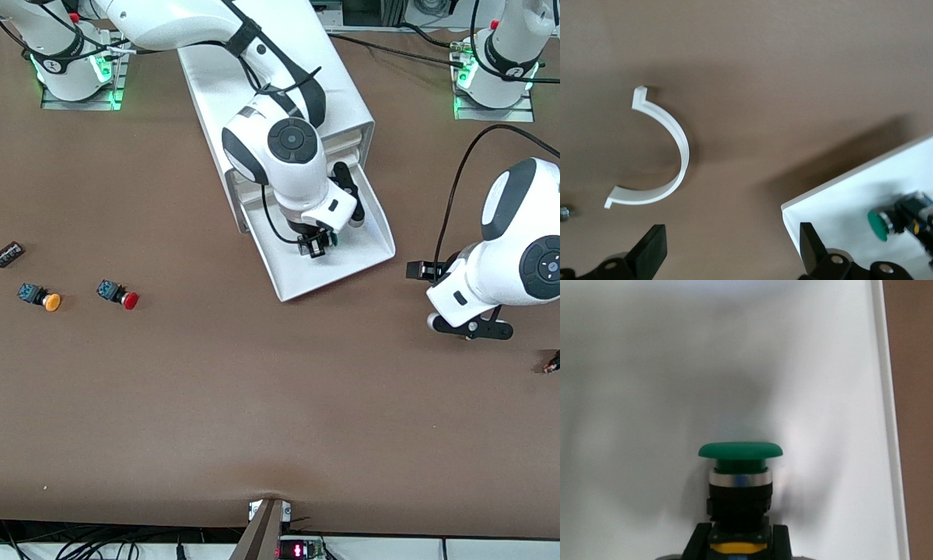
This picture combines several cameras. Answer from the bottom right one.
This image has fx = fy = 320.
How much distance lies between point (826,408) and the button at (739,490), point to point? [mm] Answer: Just about 69 mm.
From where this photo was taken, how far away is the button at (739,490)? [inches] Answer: I'd estimate 5.5 in.
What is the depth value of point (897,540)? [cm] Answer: Estimated at 17.6 cm.
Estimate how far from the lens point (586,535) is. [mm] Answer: Its depth is about 175 mm.
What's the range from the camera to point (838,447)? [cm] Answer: That's 17.5 cm.
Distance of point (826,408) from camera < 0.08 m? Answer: no
